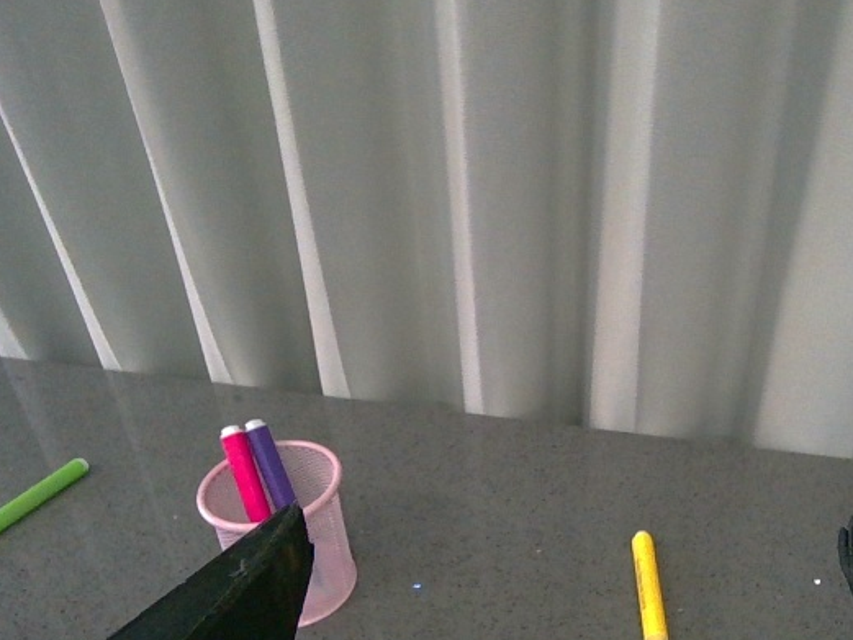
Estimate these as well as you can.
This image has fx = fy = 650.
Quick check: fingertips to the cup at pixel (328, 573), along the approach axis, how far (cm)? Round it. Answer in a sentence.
The axial distance from the jaws to the cup at pixel (328, 573) is 23cm.

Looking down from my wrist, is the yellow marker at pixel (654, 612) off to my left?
no

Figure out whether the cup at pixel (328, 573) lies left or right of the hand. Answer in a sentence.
To line up with the cup at pixel (328, 573), the gripper must shift left.

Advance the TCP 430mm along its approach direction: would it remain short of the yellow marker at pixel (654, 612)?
no

